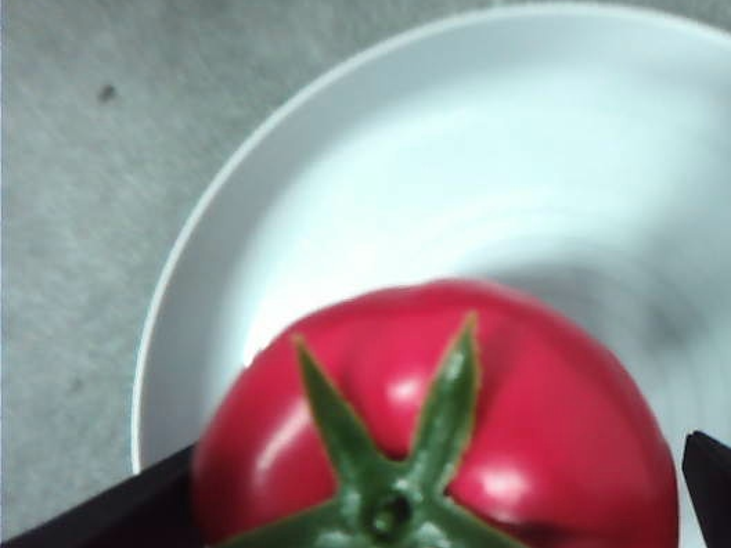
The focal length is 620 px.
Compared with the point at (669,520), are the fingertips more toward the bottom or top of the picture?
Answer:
The fingertips are nearer the top of the picture than the point at (669,520).
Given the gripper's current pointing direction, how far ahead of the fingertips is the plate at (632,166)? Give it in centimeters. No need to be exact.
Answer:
About 5cm.
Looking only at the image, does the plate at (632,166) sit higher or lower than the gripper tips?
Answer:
In the image, the plate at (632,166) appears higher than the gripper tips.
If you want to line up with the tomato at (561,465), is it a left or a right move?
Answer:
My answer: right.
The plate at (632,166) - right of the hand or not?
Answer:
Yes
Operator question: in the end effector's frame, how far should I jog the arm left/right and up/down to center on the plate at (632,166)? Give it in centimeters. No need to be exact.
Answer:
Go 4cm right and 5cm up.
